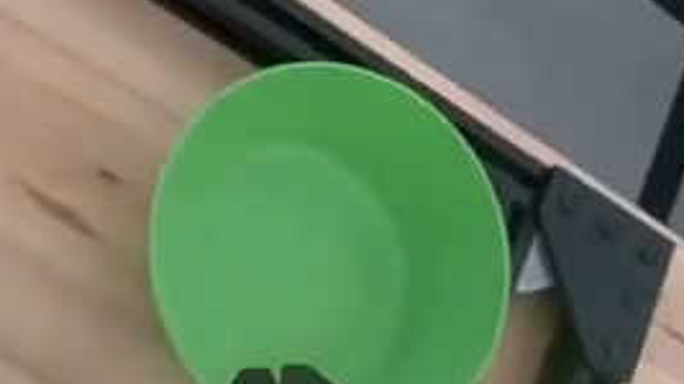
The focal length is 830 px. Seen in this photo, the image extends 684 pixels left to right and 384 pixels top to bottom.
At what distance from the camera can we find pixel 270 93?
265 mm

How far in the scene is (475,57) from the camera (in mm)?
1381

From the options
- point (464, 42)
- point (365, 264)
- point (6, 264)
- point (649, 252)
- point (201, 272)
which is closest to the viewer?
point (6, 264)

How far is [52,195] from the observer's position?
10.20 inches

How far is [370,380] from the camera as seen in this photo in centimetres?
28.7

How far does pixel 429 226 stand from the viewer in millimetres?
295

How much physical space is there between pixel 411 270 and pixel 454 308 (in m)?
0.026

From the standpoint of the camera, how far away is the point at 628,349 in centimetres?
31.4

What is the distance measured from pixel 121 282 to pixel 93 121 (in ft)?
0.180

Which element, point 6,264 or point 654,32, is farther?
point 654,32

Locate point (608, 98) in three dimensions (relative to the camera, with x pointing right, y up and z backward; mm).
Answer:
(430, 150, -1484)

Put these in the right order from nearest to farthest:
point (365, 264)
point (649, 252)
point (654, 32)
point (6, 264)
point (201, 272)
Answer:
point (6, 264), point (201, 272), point (365, 264), point (649, 252), point (654, 32)

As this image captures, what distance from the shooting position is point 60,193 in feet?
0.854

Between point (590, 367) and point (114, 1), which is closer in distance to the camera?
point (114, 1)

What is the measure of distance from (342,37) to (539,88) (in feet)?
3.834

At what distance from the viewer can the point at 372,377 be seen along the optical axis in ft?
0.945

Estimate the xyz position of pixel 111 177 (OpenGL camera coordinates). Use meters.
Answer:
(-0.077, 0.005, -0.270)

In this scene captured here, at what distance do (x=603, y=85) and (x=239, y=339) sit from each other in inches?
51.69

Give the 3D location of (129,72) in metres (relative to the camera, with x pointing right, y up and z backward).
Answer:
(-0.073, 0.041, -0.280)

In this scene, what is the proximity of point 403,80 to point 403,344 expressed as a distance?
0.310 feet

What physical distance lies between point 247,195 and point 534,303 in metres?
0.120

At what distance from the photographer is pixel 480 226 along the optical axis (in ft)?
0.917

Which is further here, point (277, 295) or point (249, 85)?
point (277, 295)
